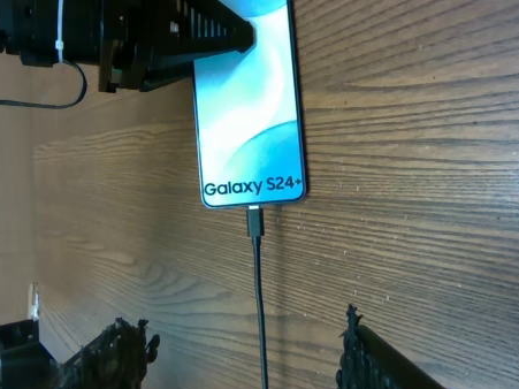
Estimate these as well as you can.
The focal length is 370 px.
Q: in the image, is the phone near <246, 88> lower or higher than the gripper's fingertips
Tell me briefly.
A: In the image, the phone near <246, 88> appears higher than the gripper's fingertips.
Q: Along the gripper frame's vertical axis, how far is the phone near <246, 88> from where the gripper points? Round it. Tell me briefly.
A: Move the gripper 0.04 m up.
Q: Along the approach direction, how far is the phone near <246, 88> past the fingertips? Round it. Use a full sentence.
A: Along the gripper's pointing direction, the phone near <246, 88> lies ahead of the fingertips by 0.22 m.
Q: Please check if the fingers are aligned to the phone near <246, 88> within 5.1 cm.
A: Yes.
